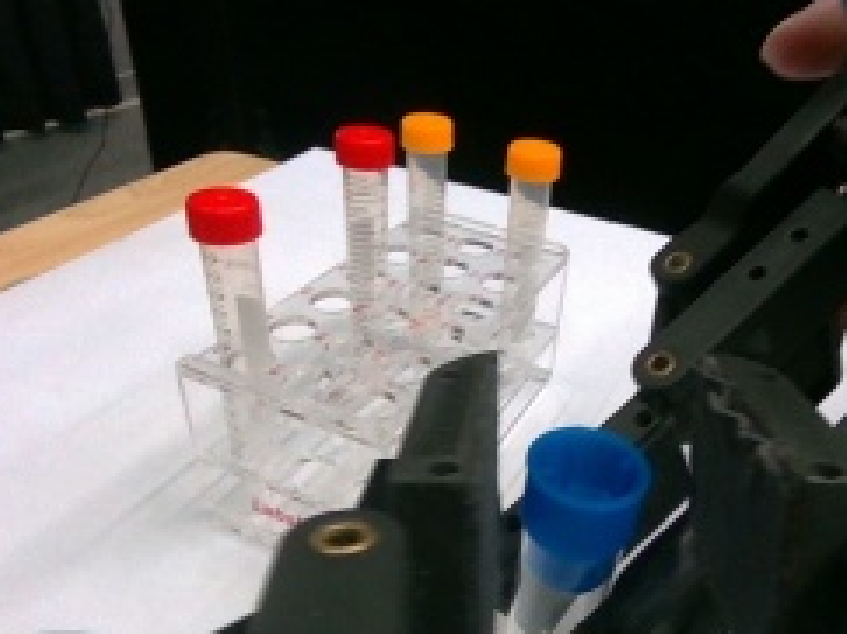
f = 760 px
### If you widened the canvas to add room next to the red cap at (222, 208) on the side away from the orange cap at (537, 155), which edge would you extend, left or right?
Left

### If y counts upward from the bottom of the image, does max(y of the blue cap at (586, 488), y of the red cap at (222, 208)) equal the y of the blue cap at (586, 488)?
No

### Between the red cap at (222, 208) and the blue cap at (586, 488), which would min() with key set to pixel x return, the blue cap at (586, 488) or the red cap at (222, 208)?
The red cap

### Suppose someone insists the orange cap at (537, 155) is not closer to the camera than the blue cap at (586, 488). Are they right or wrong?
Right

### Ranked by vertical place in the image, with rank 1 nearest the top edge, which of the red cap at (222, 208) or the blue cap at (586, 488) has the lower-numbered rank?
The red cap

